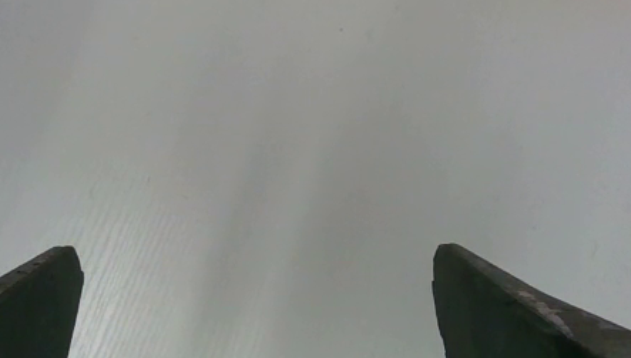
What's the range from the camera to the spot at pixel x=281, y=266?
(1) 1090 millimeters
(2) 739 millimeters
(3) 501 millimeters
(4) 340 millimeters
4
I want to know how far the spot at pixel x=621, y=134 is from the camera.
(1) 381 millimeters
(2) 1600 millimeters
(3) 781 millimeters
1
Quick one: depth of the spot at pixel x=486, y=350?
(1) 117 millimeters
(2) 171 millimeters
1
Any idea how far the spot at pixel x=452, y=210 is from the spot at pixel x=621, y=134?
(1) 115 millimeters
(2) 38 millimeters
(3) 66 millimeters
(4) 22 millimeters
1
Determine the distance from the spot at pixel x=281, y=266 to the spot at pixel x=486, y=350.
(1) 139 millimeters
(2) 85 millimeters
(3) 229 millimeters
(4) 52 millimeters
3
